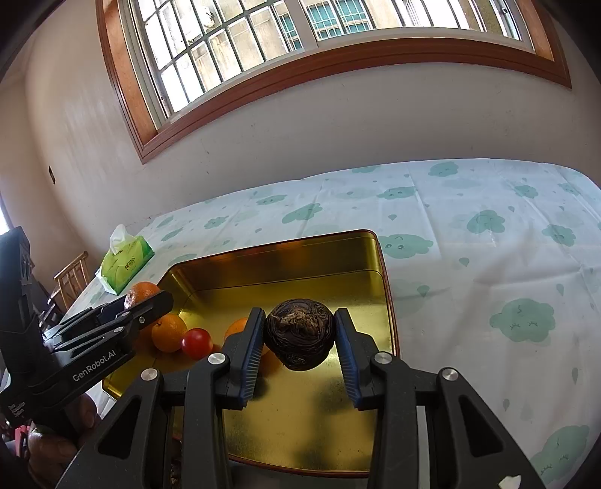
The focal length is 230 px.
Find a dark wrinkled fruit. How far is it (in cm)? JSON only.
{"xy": [299, 328], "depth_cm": 10.5}
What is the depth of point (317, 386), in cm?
14.6
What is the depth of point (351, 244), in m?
0.199
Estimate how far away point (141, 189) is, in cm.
86.7
